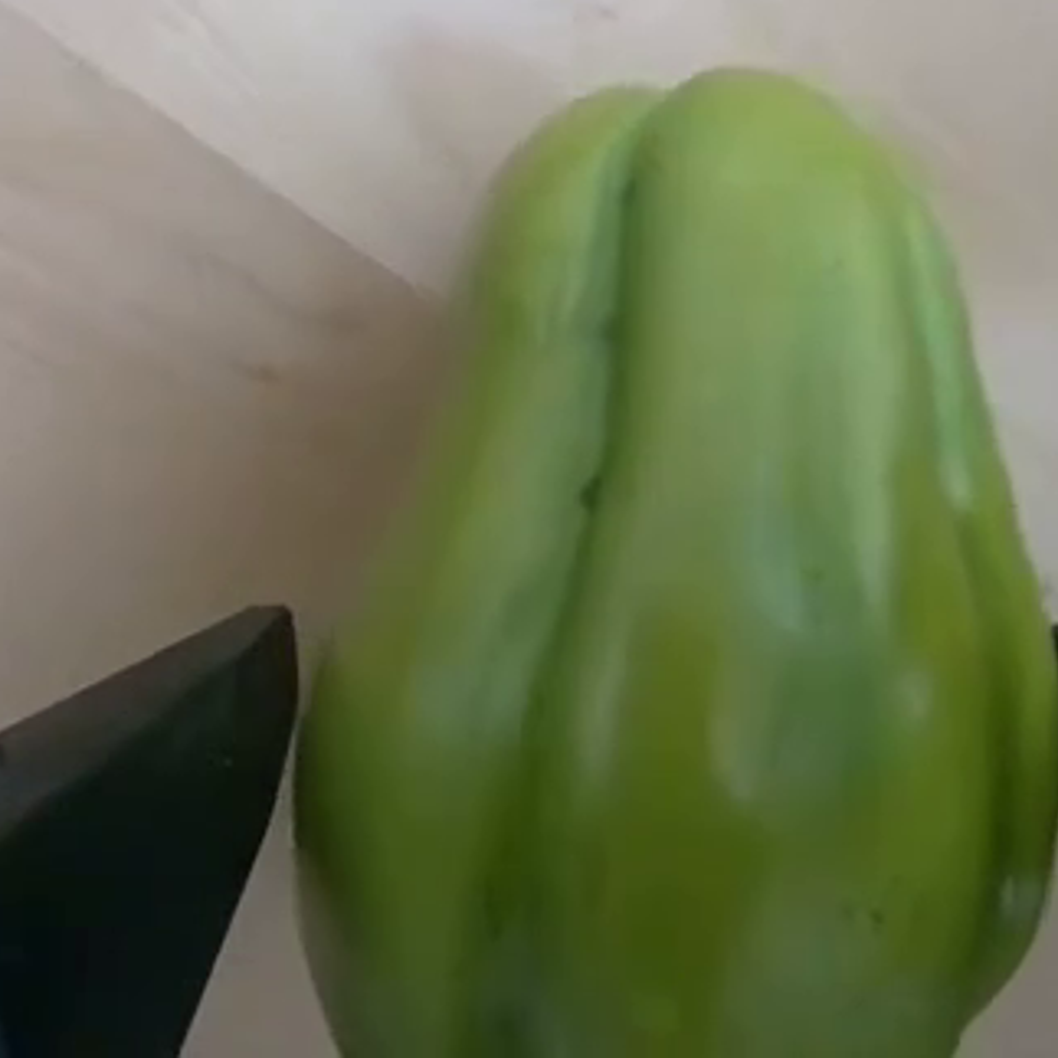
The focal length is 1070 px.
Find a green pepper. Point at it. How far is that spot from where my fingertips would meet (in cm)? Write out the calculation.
Where the fingertips would meet: at (689, 654), depth ≈ 10.9 cm
Green pepper: at (679, 565), depth ≈ 8.5 cm
Ahead = object depth - fingertip depth = 8.5 - 10.9 = -2.4 cm
Right of the fingertips ≈ -0.3 cm
Down from the fingertips ≈ -1.1 cm
Total distance = sqrt(ahead^2 + right^2 + down^2) = sqrt((-2.4)^2 + (-0.3)^2 + (-1.1)^2) = 2.7 cm
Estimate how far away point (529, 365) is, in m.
0.090
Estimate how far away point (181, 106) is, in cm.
11.5
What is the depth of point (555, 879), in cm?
8.4
